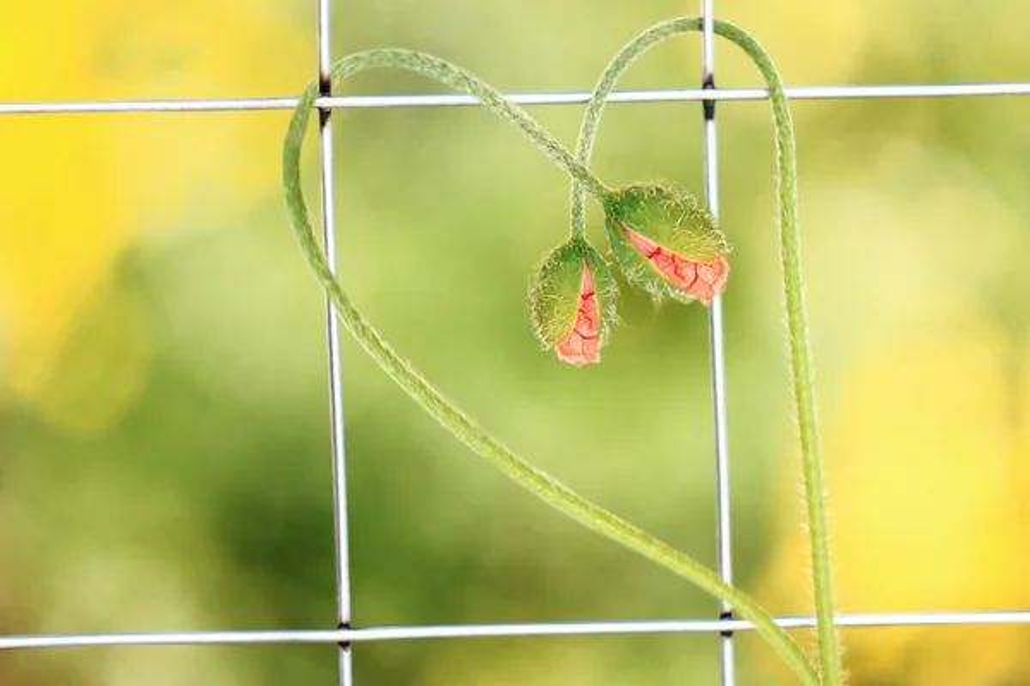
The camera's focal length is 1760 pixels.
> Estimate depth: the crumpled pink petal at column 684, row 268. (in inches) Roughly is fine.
10 inches
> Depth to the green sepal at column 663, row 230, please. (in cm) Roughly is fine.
25 centimeters
